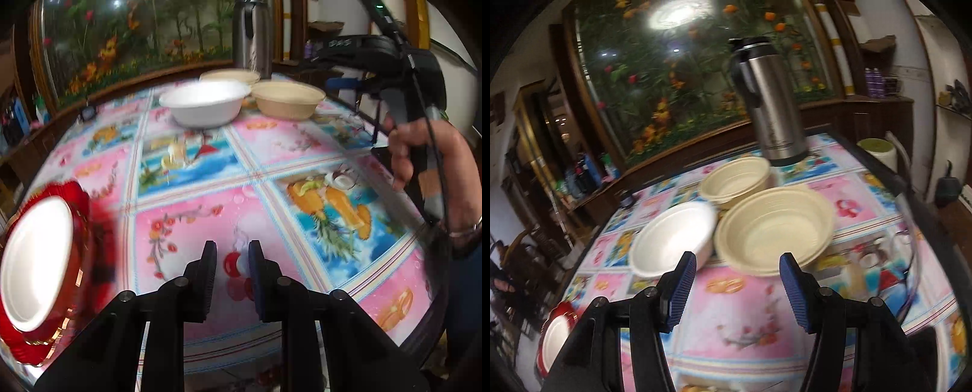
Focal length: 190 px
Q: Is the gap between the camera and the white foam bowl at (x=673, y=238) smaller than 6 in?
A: no
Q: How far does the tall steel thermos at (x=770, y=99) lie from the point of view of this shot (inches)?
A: 13.1 in
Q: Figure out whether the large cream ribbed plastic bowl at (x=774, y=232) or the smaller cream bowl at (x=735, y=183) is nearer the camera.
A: the large cream ribbed plastic bowl
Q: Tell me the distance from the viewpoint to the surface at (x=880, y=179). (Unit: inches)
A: 10.2 in
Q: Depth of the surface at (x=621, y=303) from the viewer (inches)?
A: 2.6 in
